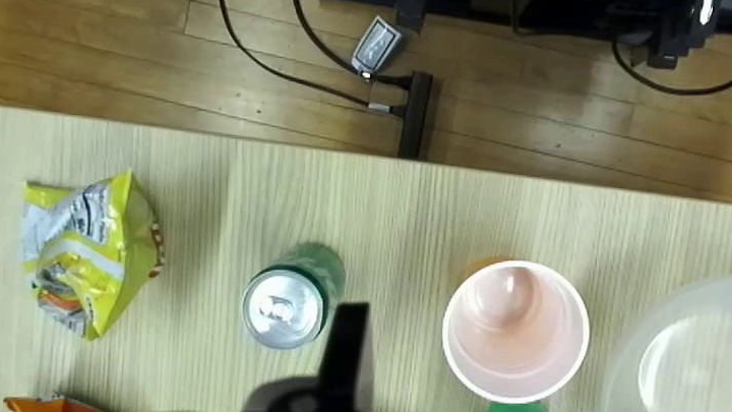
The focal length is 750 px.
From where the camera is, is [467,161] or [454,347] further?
[467,161]

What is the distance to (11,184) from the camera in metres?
0.607

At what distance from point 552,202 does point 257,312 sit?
0.787ft

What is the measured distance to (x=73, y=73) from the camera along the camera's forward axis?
133.4cm

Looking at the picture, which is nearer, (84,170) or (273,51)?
(84,170)

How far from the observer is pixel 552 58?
1268 mm

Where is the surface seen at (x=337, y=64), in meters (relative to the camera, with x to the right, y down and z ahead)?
(-0.047, -0.239, 1.297)

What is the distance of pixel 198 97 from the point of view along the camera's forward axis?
132.3 cm

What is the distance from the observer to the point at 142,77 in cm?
132.7

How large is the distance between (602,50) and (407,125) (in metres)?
0.359

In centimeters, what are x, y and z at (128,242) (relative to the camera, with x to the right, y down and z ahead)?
(-15.9, 2.5, 51.8)

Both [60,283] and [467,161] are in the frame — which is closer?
[60,283]

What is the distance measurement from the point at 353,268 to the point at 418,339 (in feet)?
0.252

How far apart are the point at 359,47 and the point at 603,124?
436 mm

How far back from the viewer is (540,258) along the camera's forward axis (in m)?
0.573

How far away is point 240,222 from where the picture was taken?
0.591 meters

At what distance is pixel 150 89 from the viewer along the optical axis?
1.327 m

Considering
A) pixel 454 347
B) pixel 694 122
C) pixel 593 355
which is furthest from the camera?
pixel 694 122

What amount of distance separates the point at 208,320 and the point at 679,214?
0.379 metres

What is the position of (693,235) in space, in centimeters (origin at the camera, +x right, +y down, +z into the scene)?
(25.5, 2.3, 56.1)

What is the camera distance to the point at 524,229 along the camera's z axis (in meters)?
0.571

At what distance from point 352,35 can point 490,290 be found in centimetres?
81.1

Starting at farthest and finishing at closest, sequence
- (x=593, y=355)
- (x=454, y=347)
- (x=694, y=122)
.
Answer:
(x=694, y=122)
(x=593, y=355)
(x=454, y=347)
